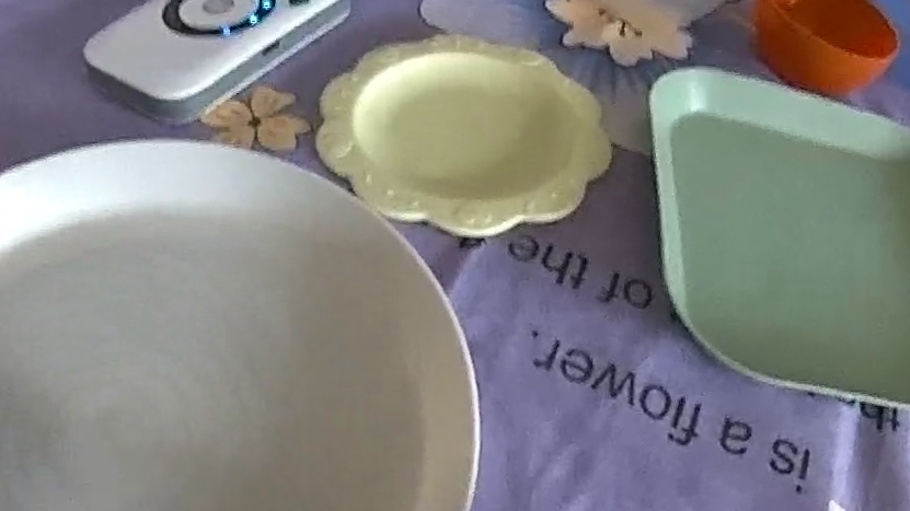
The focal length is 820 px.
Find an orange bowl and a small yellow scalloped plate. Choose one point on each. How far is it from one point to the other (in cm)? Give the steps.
Orange bowl: pixel (836, 65), depth: about 26.7 cm
Small yellow scalloped plate: pixel (458, 135), depth: about 26.9 cm
Gap across the image: about 15.8 cm
Depth gap = 26.9 - 26.7 = 0.2 cm
Distance = sqrt(gap across the image^2 + depth gap^2) = sqrt(15.8^2 + 0.2^2) = 15.8 cm
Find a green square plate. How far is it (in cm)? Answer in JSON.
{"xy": [829, 257], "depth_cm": 24.7}
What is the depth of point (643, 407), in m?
0.217
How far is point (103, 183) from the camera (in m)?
0.237
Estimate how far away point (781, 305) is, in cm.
23.5
